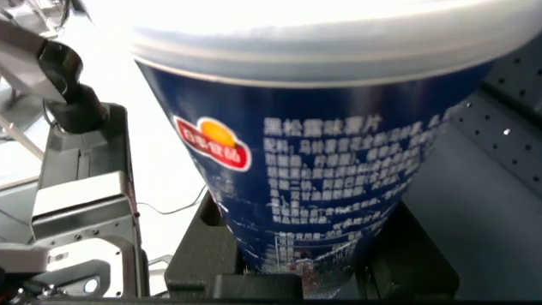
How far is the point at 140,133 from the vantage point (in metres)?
1.650

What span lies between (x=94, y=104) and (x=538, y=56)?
2.196 feet

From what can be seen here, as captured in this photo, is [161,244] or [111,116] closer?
[111,116]

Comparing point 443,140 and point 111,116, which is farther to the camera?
point 111,116

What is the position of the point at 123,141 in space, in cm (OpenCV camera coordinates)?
(-29.6, -2.2, 55.8)

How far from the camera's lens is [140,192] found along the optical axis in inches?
55.07

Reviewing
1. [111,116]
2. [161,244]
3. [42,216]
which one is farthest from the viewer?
[161,244]

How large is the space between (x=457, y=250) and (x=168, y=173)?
1389mm

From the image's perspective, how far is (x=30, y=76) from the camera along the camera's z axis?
45.1 cm

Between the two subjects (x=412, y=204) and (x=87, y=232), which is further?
(x=87, y=232)

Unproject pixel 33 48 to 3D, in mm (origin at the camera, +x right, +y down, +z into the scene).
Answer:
(-375, -165, 438)

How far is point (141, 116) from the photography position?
5.731 ft

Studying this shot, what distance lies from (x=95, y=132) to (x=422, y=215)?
1.904 feet

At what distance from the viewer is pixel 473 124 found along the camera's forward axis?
1.116 ft

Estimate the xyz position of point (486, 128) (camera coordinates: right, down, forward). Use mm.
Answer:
(256, -28, 330)

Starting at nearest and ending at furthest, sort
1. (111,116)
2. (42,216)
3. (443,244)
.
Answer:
(443,244) < (42,216) < (111,116)

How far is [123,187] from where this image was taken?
0.486 metres

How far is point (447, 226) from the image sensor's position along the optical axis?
0.932ft

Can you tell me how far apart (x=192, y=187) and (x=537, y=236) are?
1309 millimetres

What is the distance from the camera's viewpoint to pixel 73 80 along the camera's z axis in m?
0.488

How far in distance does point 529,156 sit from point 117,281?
54.3 cm

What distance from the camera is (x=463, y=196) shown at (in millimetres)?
302
